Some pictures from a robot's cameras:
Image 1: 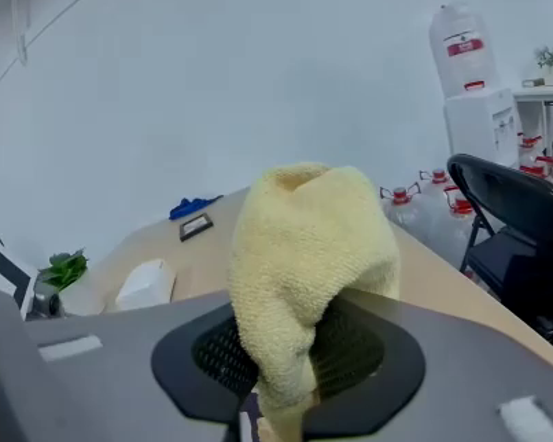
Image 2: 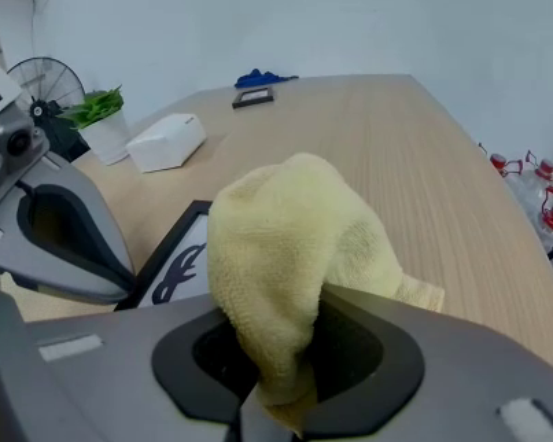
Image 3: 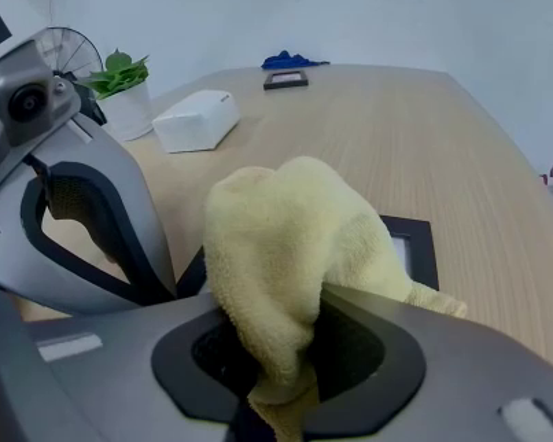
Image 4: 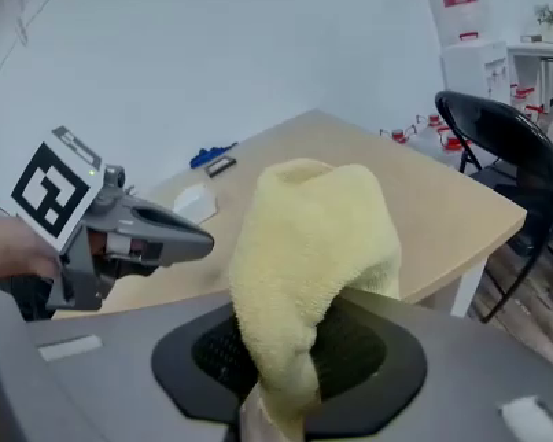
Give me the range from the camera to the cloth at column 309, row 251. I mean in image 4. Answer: 7.8 centimetres
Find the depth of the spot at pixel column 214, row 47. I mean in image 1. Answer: 71.0 centimetres
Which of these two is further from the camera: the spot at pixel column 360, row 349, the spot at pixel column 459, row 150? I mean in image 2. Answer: the spot at pixel column 459, row 150
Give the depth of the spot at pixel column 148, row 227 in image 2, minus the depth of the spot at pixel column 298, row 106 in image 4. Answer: -72.3 centimetres
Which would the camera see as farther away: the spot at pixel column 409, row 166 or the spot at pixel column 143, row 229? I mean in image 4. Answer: the spot at pixel column 409, row 166
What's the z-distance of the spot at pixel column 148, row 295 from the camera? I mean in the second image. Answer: 14.2 centimetres
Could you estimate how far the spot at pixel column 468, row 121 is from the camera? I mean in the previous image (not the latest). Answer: 22.9 centimetres
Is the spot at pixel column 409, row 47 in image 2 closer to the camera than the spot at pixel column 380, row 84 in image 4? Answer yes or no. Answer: yes
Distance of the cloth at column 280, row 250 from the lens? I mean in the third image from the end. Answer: 7.8 centimetres
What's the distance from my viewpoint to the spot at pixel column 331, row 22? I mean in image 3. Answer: 51.7 centimetres
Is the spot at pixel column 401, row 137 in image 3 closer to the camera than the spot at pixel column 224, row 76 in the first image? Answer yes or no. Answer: yes
